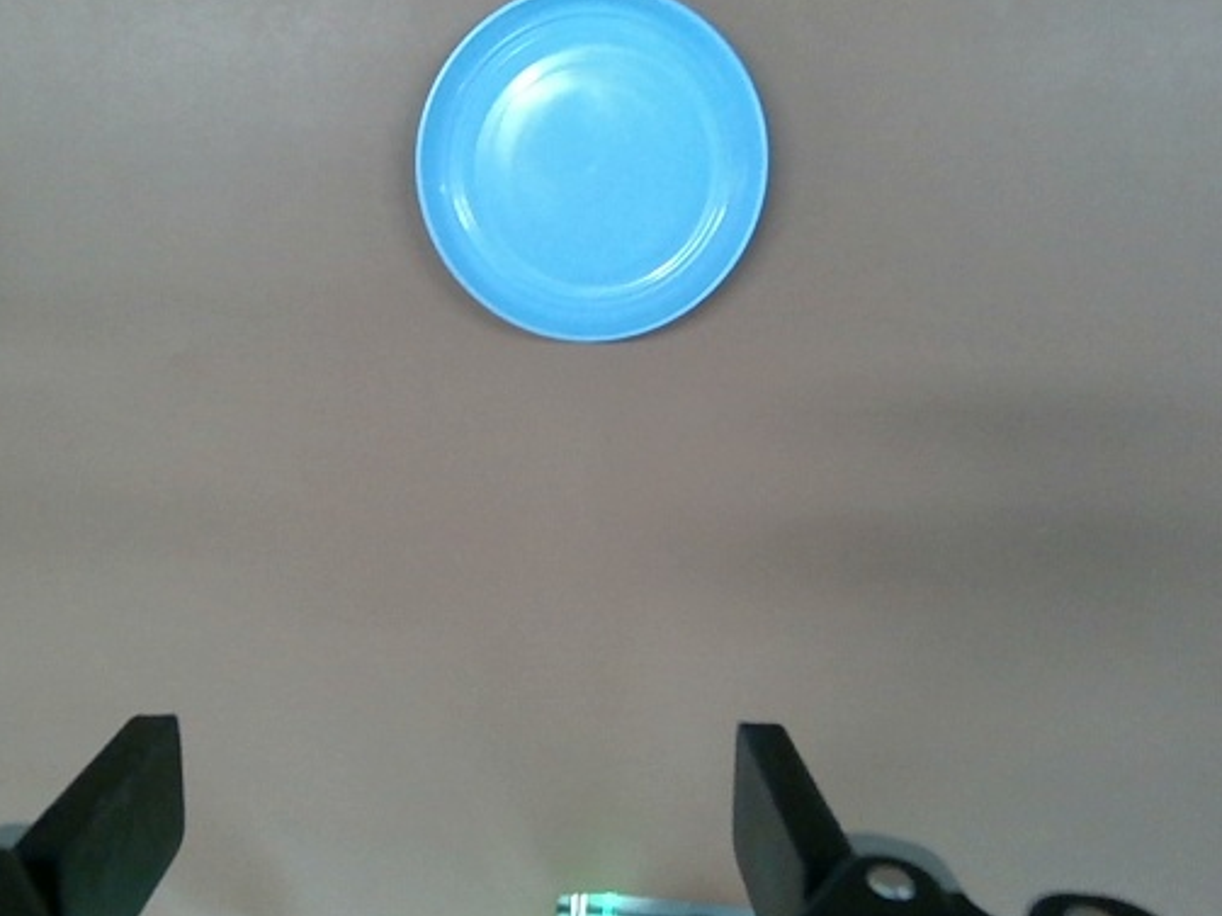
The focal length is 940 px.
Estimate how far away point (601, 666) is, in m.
0.629
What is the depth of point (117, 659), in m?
0.669
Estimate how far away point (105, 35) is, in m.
0.566
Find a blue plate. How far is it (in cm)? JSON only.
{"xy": [589, 156], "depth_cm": 54.4}
